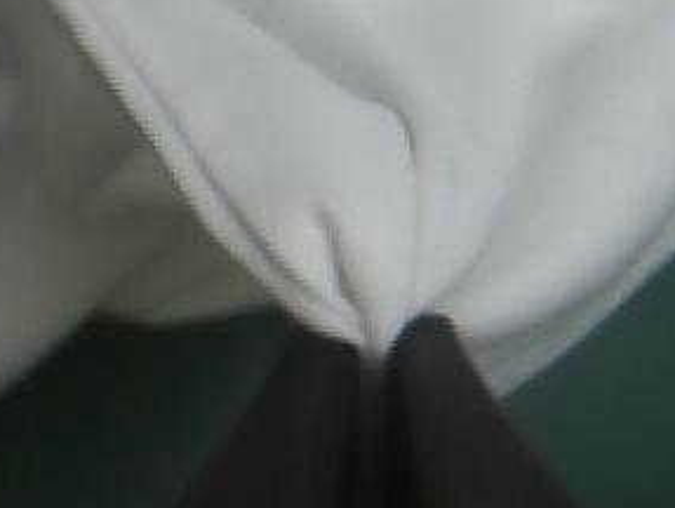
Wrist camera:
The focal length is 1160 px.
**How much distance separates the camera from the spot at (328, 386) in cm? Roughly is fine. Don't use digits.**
ten centimetres

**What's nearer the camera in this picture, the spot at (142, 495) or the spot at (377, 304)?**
the spot at (377, 304)

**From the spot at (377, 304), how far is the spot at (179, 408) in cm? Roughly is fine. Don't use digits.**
fourteen centimetres

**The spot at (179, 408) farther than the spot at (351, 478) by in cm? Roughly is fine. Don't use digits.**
fifteen centimetres

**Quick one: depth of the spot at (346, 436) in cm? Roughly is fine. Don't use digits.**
ten centimetres

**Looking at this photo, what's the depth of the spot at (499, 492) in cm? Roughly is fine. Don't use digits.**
nine centimetres

